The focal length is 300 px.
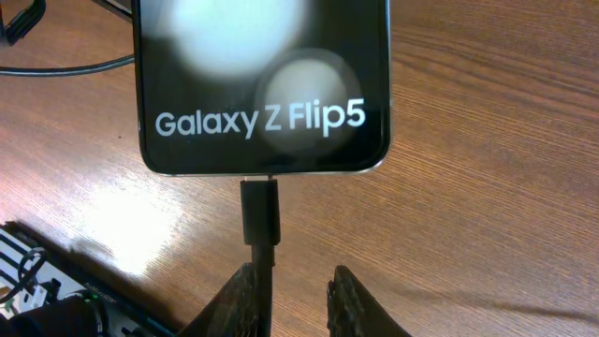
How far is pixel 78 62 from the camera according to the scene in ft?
1.288

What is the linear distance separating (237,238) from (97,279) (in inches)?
7.52

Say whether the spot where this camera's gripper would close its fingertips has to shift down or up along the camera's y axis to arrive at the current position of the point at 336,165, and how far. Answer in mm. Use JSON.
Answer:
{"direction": "up", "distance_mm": 36}

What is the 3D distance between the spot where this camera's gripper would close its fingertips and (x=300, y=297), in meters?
0.209

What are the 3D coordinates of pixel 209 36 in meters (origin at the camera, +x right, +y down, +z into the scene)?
(-0.024, -0.036, 0.084)

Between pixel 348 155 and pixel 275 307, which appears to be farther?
pixel 275 307

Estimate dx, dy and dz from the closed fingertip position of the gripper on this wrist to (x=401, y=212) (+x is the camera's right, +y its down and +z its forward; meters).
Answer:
(0.092, 0.004, 0.170)

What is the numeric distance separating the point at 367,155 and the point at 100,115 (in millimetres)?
401

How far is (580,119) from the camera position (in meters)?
0.231

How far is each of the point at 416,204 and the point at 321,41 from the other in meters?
0.217

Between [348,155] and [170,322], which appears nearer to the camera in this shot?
[348,155]

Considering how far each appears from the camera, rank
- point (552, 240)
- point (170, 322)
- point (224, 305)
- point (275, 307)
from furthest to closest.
point (170, 322)
point (275, 307)
point (552, 240)
point (224, 305)

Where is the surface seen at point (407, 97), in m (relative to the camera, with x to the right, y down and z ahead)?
(0.098, -0.062, 0.269)

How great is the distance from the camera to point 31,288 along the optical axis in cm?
34.2

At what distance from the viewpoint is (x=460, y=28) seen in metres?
0.261

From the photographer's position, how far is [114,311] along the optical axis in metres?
0.313

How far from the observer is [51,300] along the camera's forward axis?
1.084 ft

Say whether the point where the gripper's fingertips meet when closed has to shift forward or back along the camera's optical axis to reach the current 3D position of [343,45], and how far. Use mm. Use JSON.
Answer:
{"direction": "back", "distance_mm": 18}

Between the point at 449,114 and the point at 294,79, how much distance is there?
223 millimetres

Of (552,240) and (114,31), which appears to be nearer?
(552,240)

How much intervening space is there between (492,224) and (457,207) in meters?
0.029

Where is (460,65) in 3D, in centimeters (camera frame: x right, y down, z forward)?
(14.1, -8.8, 25.8)

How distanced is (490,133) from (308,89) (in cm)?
23.1

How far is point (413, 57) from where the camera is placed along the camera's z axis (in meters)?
0.271

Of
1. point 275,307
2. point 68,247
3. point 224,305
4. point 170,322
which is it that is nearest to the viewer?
point 224,305

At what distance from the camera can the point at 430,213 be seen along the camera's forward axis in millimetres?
258

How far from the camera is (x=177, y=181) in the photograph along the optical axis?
1.097 feet
